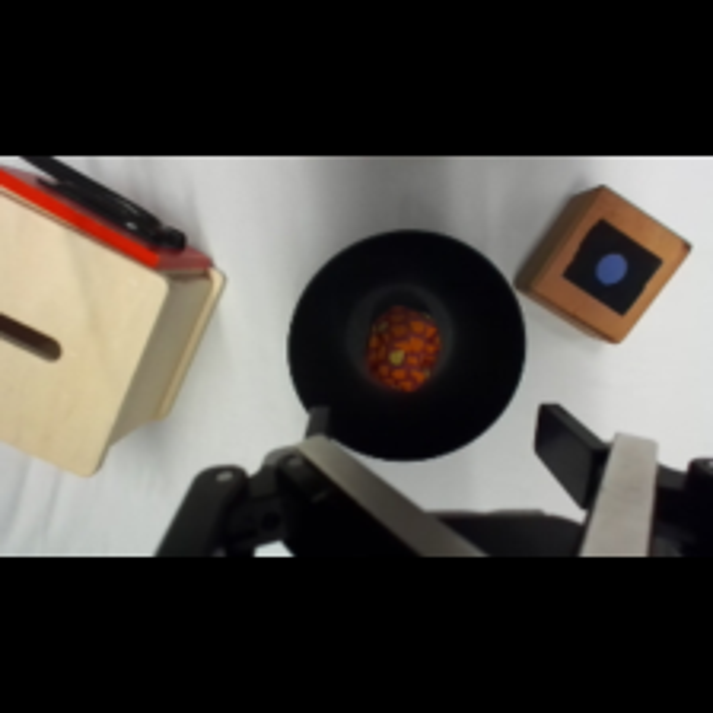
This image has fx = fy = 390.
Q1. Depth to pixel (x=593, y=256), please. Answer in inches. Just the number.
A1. 11.4

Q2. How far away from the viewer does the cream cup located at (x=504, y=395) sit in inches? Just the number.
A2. cream cup not visible

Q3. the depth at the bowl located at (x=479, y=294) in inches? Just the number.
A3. 11.8

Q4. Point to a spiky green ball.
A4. not in frame

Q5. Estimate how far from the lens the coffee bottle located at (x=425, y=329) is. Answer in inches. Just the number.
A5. not in the image

